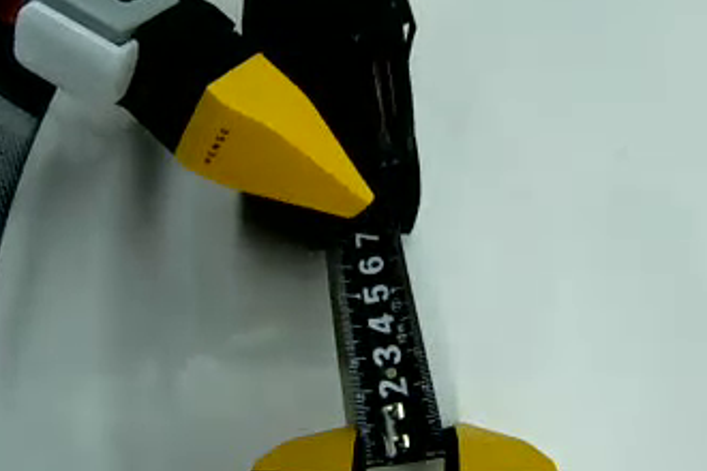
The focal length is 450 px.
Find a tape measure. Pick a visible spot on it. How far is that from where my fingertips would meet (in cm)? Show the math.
Where the fingertips would meet: at (418, 410), depth ≈ 12.5 cm
Tape measure: at (384, 365), depth ≈ 11.4 cm
Forward = object depth − fingertip depth = 11.4 − 12.5 = -1.1 cm
Right of the fingertips ≈ -0.9 cm
Down from the fingertips ≈ -1.9 cm
Total distance = √(forward² + right² + down²) = √((-1.1)² + (-0.9)² + (-1.9)²) = 2.4 cm
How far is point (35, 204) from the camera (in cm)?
18.2
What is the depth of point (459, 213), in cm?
16.6
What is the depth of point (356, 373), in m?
0.113
